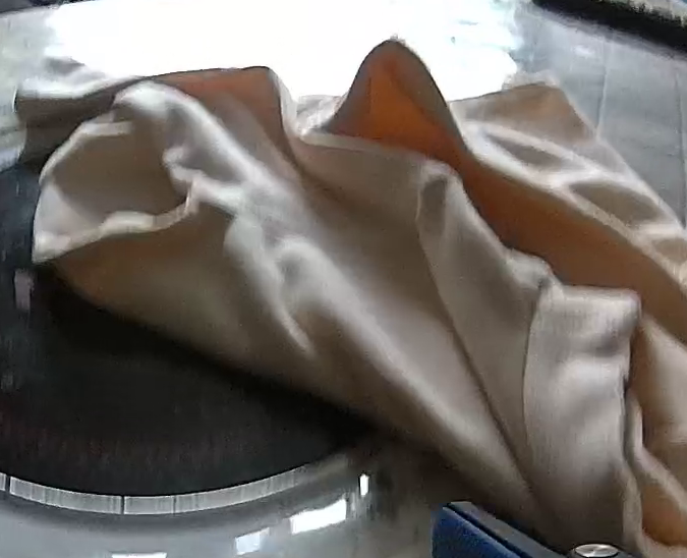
what depth is pixel <489, 230> at -> I'd estimate 24.3 cm.
Tell me the distance from the camera to pixel <366, 175>. -> Its depth is about 28.3 cm.
For this image, determine the depth of pixel <151, 379>. -> The depth is 23.8 cm.
Estimate depth: pixel <653, 409>. -> Depth: 21.1 cm.
closer to camera: pixel <0, 342> or pixel <403, 545>? -> That would be pixel <403, 545>.
Estimate how far from the lens pixel <485, 111> is. -> Pixel <485, 111> sits about 38.9 cm away.
Can you measure pixel <366, 175> to pixel <403, 545>? -> roughly 14.1 cm
